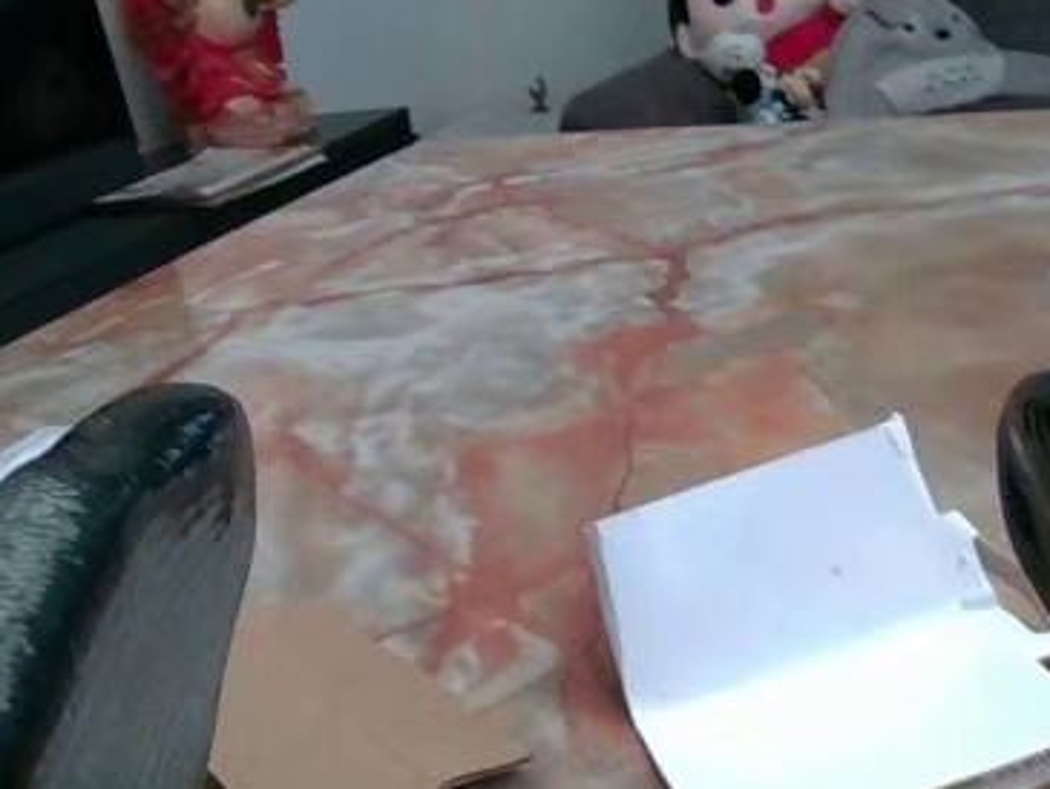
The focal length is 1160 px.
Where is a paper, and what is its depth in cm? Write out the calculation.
Position in the image: (835, 689)
Opposite edges: (633, 719), (994, 592)
Size in the image = √((994 − 633)² + (719 − 592)²) = 383 px
Actual size ≈ 9.2 cm
Depth = focal length × actual size ÷ size in the image = 1160 × 9.2 ÷ 383 = 27.9 cm
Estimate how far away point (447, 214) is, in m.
0.73
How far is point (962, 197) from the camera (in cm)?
59.8
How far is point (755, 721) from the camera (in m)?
0.26
